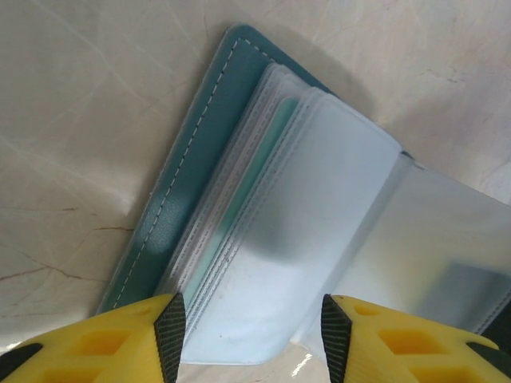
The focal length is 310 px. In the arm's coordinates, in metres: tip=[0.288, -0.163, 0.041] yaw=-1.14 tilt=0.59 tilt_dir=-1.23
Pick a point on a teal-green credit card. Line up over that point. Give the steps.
Teal-green credit card: pixel (275, 140)
Spot straight below the gripper: (230, 283)
Gap right in the image ≈ 0.019 m
Gap up in the image ≈ 0.045 m
Image right, in the arm's axes = (cos(yaw), sin(yaw)) = (cos(-1.14), sin(-1.14)) = (0.418, -0.909)
Image up, in the arm's axes = (-sin(yaw), cos(yaw)) = (0.909, 0.418)
Move = gap right × image right + gap up × image up = 0.019 × (0.418, -0.909) + 0.045 × (0.909, 0.418) = (0.049, 0.002) m
Goal = tip + move = (0.288, -0.163) + (0.049, 0.002) = (0.337, -0.161) m
Distance to move = √(0.049² + 0.002²) = 0.049 m
Lined up before the move (within 0.02 m)? 0.049 ≥ 0.02, so no
